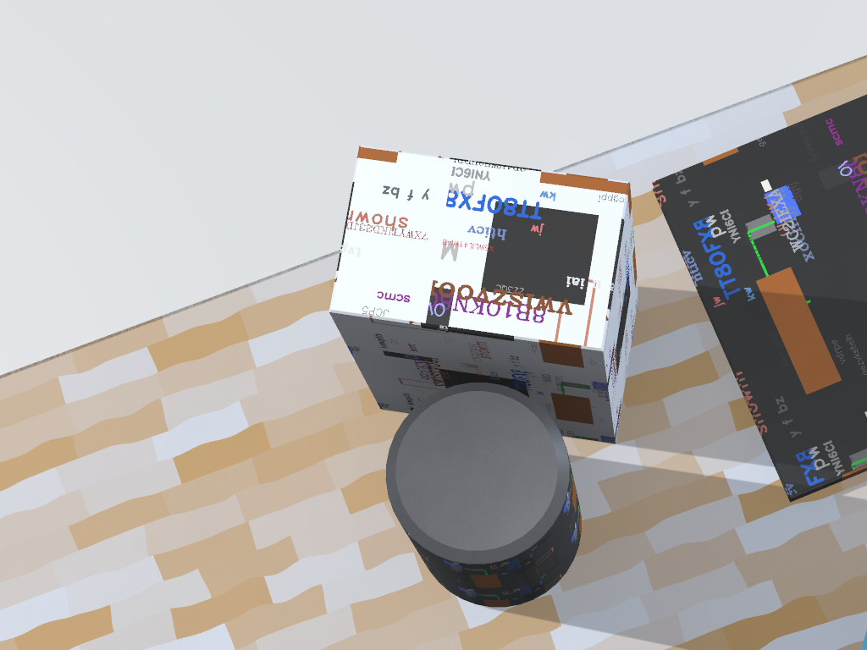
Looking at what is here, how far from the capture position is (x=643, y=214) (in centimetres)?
111.7

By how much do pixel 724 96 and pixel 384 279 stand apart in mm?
870

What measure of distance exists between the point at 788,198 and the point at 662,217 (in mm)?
52

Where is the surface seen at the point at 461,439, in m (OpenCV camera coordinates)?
(0.010, 0.041, 0.977)

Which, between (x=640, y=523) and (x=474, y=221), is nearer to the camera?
(x=474, y=221)

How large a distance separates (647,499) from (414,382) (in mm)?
114

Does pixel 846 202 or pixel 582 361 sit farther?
pixel 846 202

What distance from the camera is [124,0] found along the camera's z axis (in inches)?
72.32

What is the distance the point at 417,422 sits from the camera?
3.214 ft

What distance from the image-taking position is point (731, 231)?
1.102 metres

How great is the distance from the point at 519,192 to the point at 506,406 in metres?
0.080

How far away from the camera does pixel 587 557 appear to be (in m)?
1.086

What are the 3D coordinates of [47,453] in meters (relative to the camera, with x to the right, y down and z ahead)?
(-0.157, 0.052, 1.116)

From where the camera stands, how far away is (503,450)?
3.197ft

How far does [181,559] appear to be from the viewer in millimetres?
1100

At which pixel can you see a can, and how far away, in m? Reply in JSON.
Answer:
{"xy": [486, 493], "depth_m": 0.971}

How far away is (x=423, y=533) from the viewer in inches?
38.21

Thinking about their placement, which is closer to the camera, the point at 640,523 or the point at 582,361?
the point at 582,361
